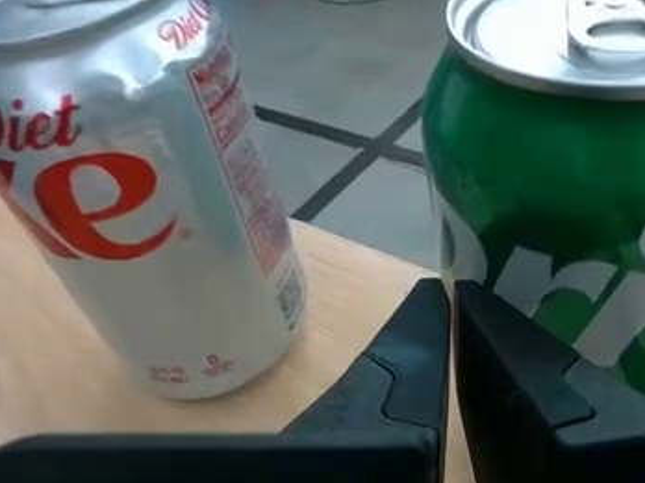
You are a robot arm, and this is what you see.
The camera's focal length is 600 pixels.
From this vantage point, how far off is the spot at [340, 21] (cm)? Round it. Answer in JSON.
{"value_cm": 279}
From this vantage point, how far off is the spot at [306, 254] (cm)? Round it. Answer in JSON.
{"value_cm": 24}
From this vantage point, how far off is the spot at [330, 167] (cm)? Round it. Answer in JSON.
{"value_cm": 196}
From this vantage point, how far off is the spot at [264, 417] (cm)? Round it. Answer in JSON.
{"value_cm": 19}
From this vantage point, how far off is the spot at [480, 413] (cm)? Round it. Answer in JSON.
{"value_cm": 8}
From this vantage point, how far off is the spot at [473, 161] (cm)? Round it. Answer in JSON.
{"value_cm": 9}
